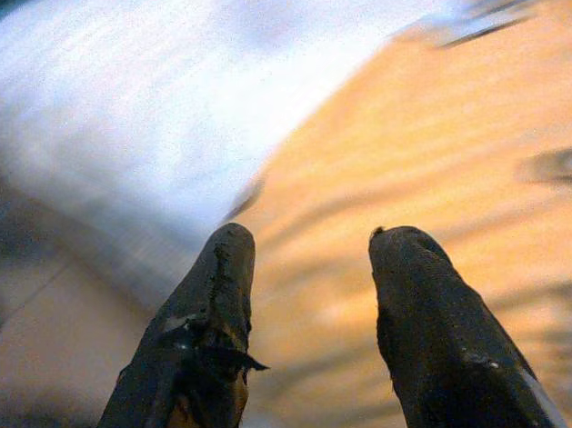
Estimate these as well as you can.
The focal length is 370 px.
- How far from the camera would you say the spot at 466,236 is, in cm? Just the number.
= 20.9
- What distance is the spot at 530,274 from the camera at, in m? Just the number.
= 0.191
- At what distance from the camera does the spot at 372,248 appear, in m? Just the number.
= 0.105
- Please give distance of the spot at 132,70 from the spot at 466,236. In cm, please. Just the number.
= 34.8
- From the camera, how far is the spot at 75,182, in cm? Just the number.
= 36.2
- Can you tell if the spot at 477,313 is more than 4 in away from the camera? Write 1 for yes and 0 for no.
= 0
